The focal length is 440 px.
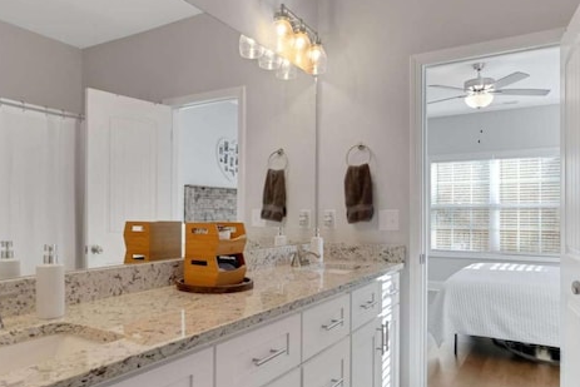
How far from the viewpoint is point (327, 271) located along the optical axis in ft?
7.35

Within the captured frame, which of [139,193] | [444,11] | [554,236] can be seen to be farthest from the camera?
[554,236]

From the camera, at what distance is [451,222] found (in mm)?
6288

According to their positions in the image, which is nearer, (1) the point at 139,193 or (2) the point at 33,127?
(2) the point at 33,127

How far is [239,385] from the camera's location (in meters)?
1.14

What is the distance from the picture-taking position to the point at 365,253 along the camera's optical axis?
2649 mm

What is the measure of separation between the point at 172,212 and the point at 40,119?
1.99 feet

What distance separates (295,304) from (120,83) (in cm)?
100

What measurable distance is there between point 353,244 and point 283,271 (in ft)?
2.16

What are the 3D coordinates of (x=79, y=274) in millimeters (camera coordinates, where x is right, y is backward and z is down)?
(-651, -1320, 252)

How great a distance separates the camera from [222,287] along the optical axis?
5.06ft

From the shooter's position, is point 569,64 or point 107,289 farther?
point 569,64

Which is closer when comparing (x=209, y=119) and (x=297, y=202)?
(x=209, y=119)

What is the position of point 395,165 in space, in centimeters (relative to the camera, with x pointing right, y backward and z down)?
(61, -261, -16)

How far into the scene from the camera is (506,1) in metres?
2.39

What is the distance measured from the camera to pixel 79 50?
143 cm

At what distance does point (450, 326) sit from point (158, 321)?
10.2ft

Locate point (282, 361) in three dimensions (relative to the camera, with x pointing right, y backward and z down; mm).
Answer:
(-24, -1334, 517)

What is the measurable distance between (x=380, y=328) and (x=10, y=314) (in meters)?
1.62

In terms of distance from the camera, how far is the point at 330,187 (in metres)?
2.81

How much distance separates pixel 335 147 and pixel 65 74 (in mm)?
1751

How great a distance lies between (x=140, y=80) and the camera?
5.55 feet

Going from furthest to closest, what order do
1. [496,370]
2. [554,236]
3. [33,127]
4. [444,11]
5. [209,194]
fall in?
1. [554,236]
2. [496,370]
3. [444,11]
4. [209,194]
5. [33,127]
